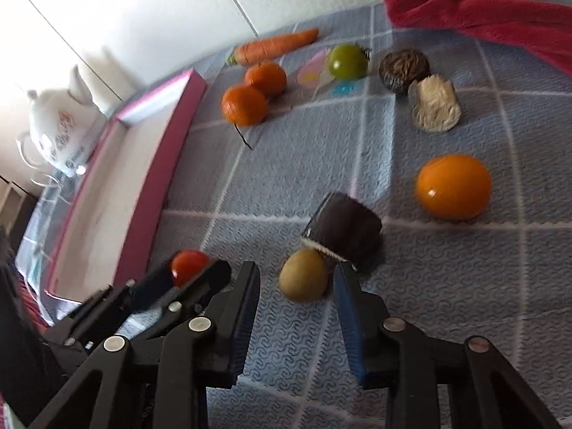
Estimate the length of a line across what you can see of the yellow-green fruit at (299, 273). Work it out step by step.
Real span: about 2.4 cm
Opposite edges: (284, 266), (326, 287)
Apparent span = sqrt((326 - 284)^2 + (287 - 266)^2) = 47 px
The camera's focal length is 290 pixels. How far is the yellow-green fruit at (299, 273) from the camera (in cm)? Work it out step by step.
Depth = focal length * real span / apparent span = 290 * 2.4 / 47 = 14.8 cm
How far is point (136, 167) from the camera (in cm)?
32.2
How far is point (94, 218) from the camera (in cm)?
31.4
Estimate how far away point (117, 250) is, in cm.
25.3
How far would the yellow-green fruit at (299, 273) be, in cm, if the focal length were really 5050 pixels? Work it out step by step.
Depth = focal length * real span / apparent span = 5050 * 2.4 / 47 = 257.9 cm
